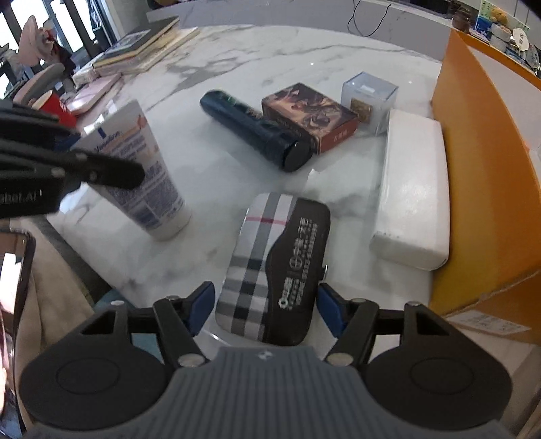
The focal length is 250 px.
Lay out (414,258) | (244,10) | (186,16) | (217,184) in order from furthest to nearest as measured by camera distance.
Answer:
(186,16), (244,10), (217,184), (414,258)

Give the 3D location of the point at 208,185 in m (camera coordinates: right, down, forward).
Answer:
(-0.052, -0.037, 0.222)

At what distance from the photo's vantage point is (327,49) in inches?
13.45

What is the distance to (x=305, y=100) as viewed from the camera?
0.23 m

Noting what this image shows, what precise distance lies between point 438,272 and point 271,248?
0.12 m

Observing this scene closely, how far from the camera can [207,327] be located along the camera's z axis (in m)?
0.17

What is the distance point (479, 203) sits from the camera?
0.11 meters

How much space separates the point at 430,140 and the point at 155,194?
231 mm

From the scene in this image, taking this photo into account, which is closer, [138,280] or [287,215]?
[287,215]

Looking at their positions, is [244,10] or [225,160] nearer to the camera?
[225,160]

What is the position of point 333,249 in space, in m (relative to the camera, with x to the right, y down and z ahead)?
(0.048, 0.016, 0.181)

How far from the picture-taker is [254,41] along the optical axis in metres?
0.38

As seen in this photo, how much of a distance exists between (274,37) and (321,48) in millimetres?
108

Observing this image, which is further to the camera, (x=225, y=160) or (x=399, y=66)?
(x=399, y=66)

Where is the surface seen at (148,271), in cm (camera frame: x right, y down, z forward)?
(-9.7, 3.6, 18.9)

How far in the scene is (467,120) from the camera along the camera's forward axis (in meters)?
0.14

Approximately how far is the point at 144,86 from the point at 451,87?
445 mm

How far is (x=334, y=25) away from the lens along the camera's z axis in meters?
1.16

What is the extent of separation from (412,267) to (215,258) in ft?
0.49

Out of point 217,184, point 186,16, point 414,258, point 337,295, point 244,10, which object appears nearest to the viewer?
point 337,295

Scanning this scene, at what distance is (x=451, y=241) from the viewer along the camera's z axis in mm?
145

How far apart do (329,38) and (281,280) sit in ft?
1.52

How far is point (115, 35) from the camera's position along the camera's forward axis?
1.57 m
